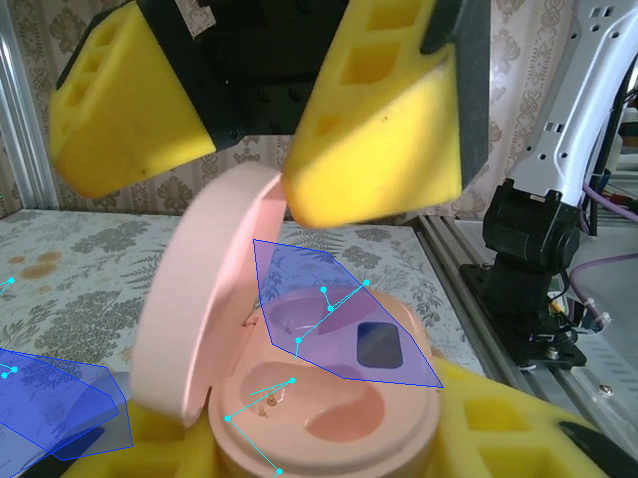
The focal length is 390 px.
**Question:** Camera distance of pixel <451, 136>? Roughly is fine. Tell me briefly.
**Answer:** About 0.07 m.

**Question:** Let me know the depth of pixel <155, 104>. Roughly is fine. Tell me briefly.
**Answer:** Maybe 0.13 m.

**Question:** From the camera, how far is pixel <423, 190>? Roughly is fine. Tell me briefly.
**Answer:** Approximately 0.08 m.

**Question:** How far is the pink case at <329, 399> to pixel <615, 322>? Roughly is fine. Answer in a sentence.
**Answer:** The distance is about 0.54 m.

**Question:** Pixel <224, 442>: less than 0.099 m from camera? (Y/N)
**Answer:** Y.

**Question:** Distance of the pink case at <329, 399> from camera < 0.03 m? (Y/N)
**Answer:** N.

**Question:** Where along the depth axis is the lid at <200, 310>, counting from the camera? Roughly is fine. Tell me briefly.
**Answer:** 0.06 m from the camera.

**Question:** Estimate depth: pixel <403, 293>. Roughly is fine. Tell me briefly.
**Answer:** Roughly 0.49 m from the viewpoint.

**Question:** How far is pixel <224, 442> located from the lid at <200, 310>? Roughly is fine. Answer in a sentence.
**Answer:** That's roughly 0.02 m.

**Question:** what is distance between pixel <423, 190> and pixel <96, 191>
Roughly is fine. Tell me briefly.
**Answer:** Just about 0.10 m.

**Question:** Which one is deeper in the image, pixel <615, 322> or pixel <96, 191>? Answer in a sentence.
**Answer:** Pixel <615, 322> is the more distant one.

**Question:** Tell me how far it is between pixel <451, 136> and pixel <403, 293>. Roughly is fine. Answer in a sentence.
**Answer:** The distance is about 0.44 m.

